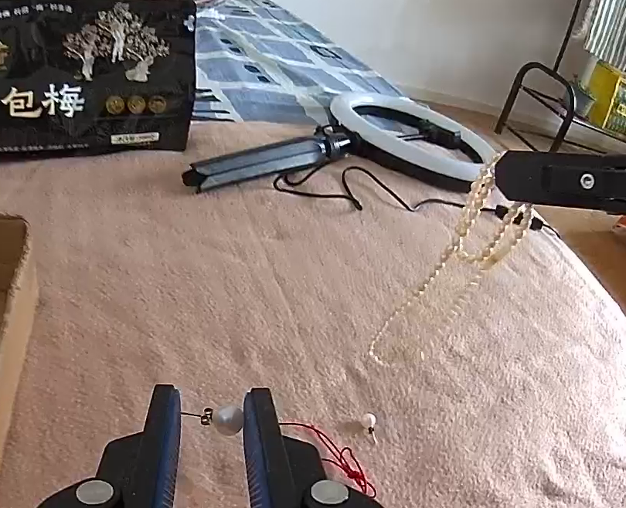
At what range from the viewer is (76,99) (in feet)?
1.236

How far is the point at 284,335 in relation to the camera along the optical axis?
0.309 metres

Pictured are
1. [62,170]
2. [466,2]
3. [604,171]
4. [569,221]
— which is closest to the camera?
[604,171]

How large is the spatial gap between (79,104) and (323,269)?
261 mm

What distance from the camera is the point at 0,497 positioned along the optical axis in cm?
16.9

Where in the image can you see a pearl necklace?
(458,255)

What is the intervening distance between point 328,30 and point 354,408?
1.635 meters

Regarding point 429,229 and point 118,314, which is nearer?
point 118,314

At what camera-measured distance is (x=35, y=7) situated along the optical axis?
32.4 centimetres

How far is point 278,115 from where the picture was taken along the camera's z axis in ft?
2.044

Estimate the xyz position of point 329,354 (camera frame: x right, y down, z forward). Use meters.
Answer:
(0.012, 0.065, 0.308)

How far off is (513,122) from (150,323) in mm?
2282

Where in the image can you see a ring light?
[408, 132]

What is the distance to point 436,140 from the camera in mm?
671

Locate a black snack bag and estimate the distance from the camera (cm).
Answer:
(72, 89), 37.2 cm

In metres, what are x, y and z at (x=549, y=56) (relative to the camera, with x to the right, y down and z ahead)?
(1.251, -0.986, 2.066)

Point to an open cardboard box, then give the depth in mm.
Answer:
(22, 286), 207 mm

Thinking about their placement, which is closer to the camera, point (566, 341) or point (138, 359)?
point (138, 359)

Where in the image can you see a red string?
(355, 474)

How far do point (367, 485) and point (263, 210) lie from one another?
25.2 cm

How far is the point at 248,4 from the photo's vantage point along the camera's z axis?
1.286 metres

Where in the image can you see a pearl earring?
(228, 419)

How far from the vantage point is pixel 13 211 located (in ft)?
1.063
